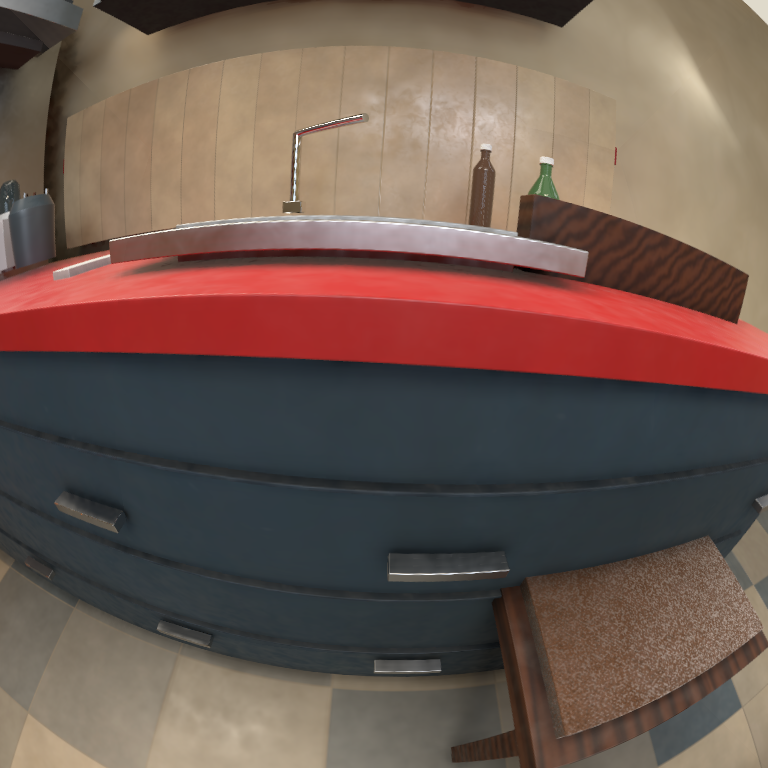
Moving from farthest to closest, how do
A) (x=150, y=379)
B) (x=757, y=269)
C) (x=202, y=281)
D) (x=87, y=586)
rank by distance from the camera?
(x=757, y=269), (x=87, y=586), (x=150, y=379), (x=202, y=281)

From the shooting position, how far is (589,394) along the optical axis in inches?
10.61

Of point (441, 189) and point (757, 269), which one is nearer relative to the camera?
point (441, 189)

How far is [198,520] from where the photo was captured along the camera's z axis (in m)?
0.35

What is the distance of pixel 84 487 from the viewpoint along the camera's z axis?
348mm

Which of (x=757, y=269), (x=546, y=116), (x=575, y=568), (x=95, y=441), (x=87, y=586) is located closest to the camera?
(x=95, y=441)

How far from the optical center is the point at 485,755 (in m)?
0.31

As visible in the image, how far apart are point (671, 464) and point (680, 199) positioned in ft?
4.81

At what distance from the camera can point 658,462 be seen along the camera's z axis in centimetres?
31.2

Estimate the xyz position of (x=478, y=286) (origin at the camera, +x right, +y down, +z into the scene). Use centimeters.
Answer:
(7.7, -7.9, 26.5)

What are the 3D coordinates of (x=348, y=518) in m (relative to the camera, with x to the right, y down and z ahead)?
(-0.037, 0.140, 0.339)

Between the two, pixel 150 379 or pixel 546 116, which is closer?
pixel 150 379

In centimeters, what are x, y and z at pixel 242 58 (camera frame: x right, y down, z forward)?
(-47.2, -108.6, 71.1)

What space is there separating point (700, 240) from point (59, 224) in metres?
3.06

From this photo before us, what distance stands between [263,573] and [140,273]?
411 mm

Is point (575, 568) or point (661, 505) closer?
point (661, 505)

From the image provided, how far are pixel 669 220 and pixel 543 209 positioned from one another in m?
1.31

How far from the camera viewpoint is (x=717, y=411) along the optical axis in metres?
0.28

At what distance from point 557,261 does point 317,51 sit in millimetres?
1094

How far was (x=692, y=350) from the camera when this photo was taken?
21.5cm

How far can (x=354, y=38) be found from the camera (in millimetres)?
768

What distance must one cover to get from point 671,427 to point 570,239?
0.882 feet

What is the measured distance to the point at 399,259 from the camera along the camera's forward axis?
383 millimetres
